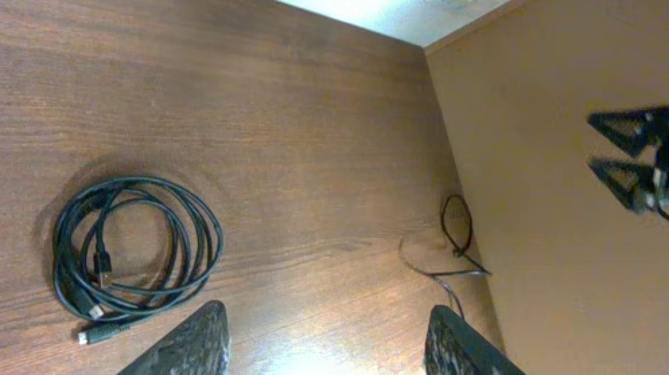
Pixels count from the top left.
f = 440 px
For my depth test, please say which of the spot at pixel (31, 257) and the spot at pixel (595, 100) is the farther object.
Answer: My answer is the spot at pixel (595, 100).
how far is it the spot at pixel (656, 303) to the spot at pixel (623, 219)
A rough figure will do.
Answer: I get 154 mm.
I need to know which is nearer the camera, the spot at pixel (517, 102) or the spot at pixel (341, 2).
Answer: the spot at pixel (341, 2)
